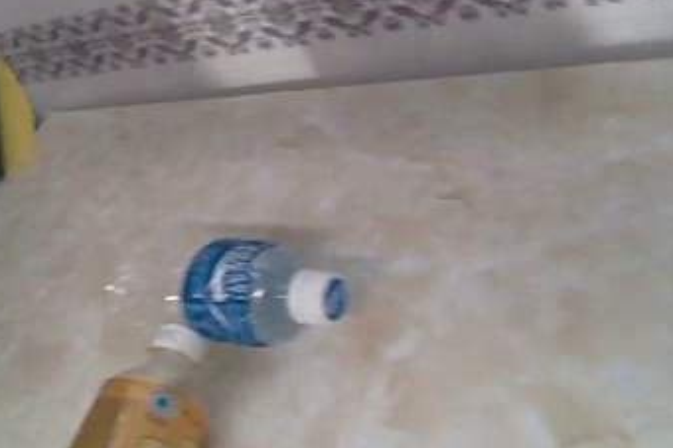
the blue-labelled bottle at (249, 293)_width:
5.9cm
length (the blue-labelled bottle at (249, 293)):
9.9cm
